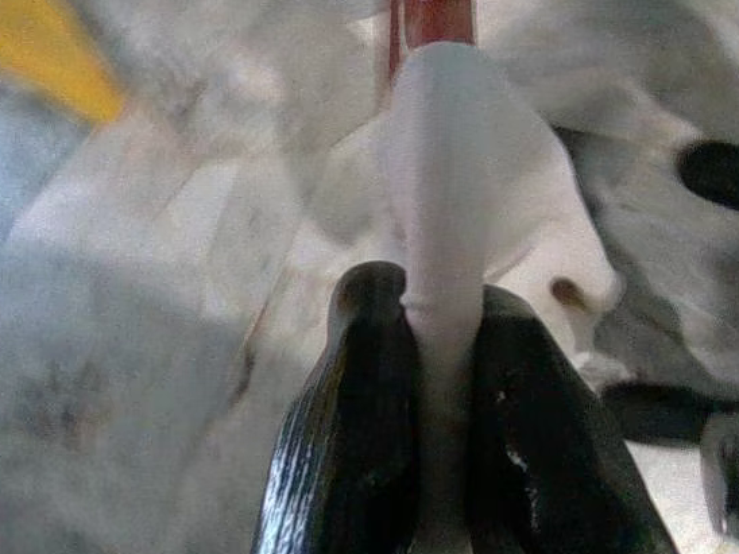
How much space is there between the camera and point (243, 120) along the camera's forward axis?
32.40 inches

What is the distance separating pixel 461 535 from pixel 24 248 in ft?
3.377

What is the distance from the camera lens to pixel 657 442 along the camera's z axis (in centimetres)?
59.1

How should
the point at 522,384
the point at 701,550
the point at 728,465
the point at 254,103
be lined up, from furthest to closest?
the point at 254,103 → the point at 701,550 → the point at 728,465 → the point at 522,384

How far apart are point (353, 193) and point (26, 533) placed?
72.1 centimetres

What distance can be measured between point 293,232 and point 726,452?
1.897ft

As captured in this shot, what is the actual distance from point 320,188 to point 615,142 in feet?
1.306

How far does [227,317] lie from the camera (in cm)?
79.0

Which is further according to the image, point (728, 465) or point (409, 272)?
point (728, 465)

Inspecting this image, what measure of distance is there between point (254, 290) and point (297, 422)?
2.421 ft

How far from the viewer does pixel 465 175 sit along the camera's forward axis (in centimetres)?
7.1

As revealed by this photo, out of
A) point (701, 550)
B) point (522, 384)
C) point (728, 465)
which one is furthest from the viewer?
point (701, 550)

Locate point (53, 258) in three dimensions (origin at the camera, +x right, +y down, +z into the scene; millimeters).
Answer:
(-513, -31, 896)

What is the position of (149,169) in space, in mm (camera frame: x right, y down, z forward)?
(-347, -170, 861)

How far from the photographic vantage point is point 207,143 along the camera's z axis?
836 mm

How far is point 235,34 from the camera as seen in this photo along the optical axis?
2.793 feet

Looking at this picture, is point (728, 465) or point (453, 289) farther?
point (728, 465)

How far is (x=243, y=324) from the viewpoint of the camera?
0.781 metres

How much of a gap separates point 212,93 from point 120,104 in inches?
5.35

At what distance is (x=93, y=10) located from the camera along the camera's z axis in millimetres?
936

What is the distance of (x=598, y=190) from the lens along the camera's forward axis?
66.0 cm

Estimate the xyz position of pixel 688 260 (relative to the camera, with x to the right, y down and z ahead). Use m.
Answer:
(0.379, -0.019, 0.623)

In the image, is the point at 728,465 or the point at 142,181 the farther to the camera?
the point at 142,181
